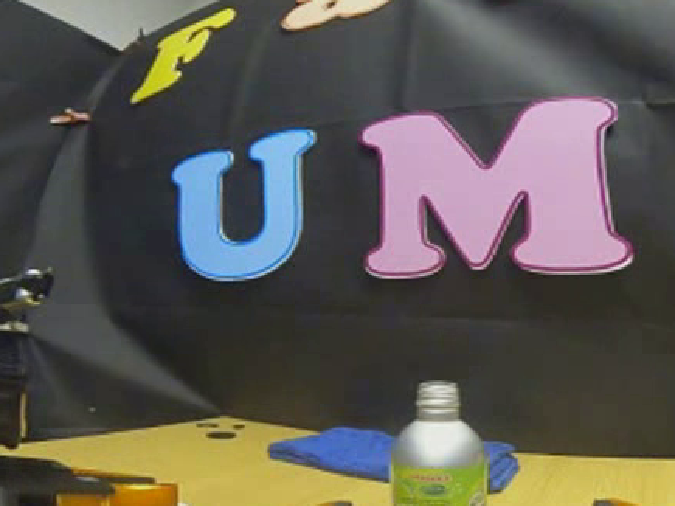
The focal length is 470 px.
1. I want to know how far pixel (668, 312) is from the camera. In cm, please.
47.6 cm
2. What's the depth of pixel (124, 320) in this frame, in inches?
34.6 in
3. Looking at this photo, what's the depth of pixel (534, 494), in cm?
42.4 cm
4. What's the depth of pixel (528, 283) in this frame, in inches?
22.7 in
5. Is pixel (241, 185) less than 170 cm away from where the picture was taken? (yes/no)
yes
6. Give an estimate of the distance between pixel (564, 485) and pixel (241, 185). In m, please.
0.728 m
